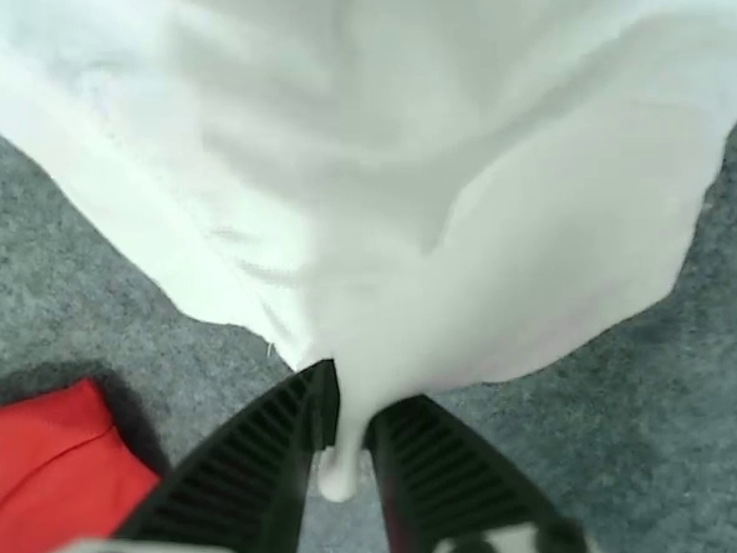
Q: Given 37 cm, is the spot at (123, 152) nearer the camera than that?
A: Yes
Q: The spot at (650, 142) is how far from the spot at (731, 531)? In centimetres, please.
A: 15.3
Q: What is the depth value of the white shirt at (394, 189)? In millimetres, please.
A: 168
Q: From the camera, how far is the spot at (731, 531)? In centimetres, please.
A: 20.7
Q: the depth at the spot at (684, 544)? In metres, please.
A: 0.209
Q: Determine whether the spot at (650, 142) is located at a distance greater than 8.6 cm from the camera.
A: Yes
